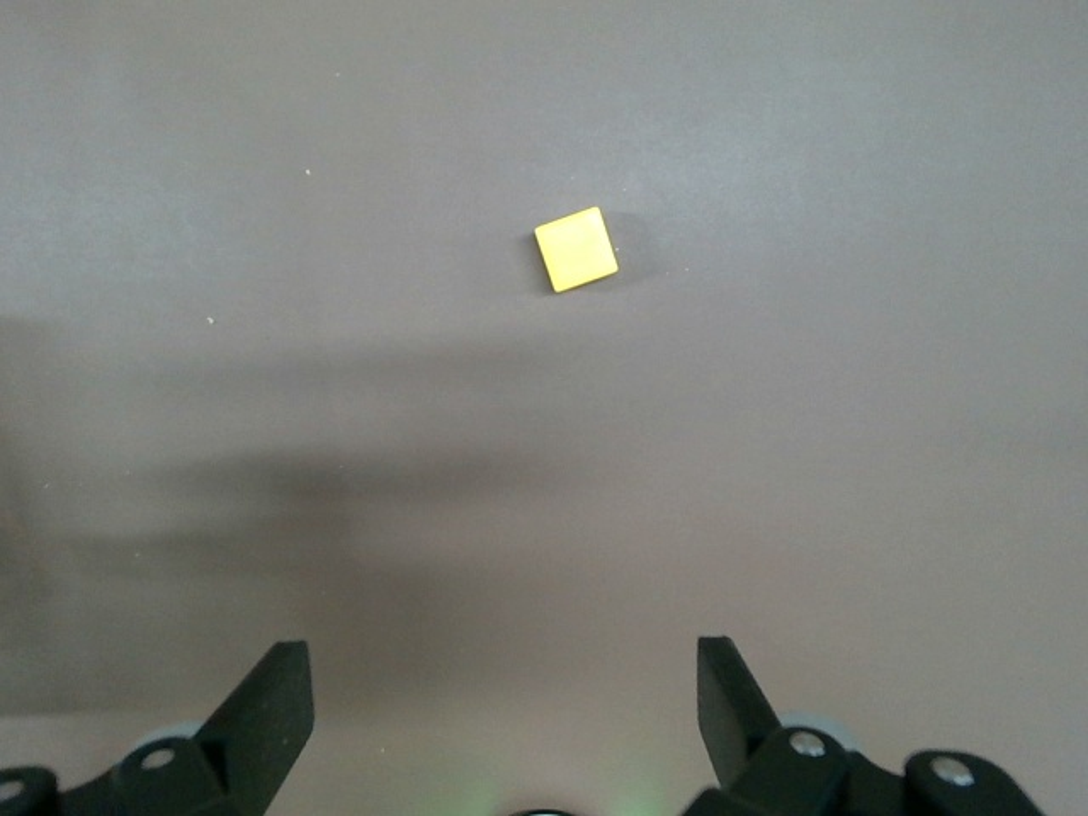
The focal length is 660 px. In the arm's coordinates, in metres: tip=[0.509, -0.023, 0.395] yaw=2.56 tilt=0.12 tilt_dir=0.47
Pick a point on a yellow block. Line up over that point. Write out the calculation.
Yellow block: pixel (575, 247)
Spot straight below the gripper: (558, 377)
Gap right in the image ≈ 0.015 m
Gap up in the image ≈ 0.105 m
Image right, in the arm's axes = (cos(yaw), sin(yaw)) = (cos(2.56), sin(2.56)) = (-0.836, 0.549)
Image up, in the arm's axes = (-sin(yaw), cos(yaw)) = (-0.549, -0.836)
Move = gap right · image right + gap up · image up = 0.015 · (-0.836, 0.549) + 0.105 · (-0.549, -0.836) = (-0.070, -0.080) m
New position = tip + move = (0.509, -0.023) + (-0.070, -0.080) = (0.439, -0.103) m
Distance to move = √((-0.070)² + (-0.080)²) = 0.106 m
Lined up before the move (within 0.02 m)? 0.106 ≥ 0.02, so no
